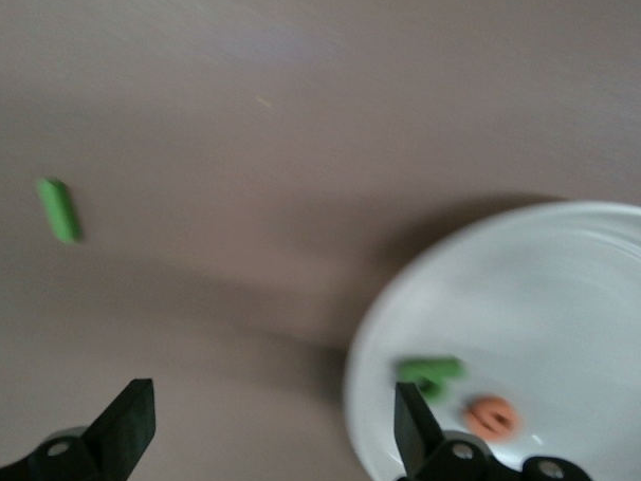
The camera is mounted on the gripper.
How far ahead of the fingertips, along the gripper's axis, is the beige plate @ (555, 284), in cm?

3.9

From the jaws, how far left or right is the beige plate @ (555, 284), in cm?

13.4 to the right

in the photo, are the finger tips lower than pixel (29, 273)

yes

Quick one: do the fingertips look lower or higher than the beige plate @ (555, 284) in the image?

lower

